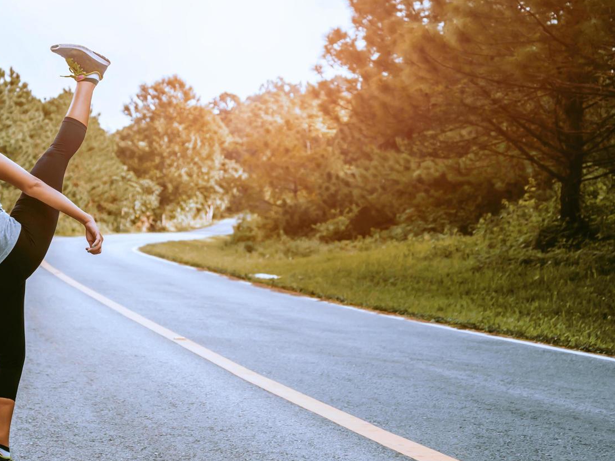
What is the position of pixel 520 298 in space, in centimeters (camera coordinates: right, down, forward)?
(315, 101, 1171)

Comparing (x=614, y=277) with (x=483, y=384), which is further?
(x=614, y=277)

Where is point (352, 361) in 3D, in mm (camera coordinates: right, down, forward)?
(372, 1100, 6542)

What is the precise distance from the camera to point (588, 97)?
1181 cm

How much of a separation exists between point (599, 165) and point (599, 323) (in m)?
4.83

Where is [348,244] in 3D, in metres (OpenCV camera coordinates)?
(1.33, 0.45, 25.29)

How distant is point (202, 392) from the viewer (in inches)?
204

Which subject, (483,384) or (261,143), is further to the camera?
(261,143)

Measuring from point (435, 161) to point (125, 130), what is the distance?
47.0 metres

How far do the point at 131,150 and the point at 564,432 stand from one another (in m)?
59.4

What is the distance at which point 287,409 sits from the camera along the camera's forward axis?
15.6 ft

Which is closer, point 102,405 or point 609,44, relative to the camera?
point 102,405

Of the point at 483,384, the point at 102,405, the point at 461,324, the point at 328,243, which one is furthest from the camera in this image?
the point at 328,243

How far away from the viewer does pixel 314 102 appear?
31.5 metres

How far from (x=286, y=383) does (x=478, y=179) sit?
1741cm

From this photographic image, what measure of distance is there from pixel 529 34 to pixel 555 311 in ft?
11.9

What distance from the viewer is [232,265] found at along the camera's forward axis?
63.7 feet

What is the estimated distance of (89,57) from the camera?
3816 mm

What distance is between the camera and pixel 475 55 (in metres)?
10.8

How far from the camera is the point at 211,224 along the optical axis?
69636 millimetres

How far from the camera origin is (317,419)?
14.9ft

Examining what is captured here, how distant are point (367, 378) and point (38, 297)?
638cm

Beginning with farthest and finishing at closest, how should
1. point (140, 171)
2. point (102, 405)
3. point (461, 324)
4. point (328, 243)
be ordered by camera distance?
point (140, 171), point (328, 243), point (461, 324), point (102, 405)
